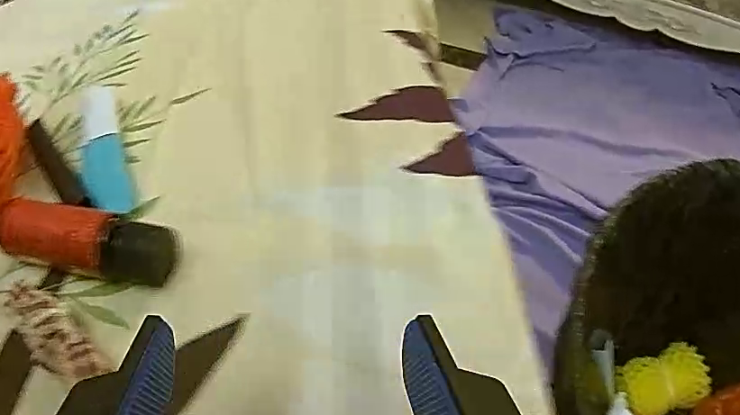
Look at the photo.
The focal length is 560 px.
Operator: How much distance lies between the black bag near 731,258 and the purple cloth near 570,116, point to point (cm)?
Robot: 98.7 cm
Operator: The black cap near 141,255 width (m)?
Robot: 0.026 m
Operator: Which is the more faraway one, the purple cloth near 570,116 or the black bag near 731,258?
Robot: The purple cloth
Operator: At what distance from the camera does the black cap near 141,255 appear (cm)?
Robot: 17.4 cm
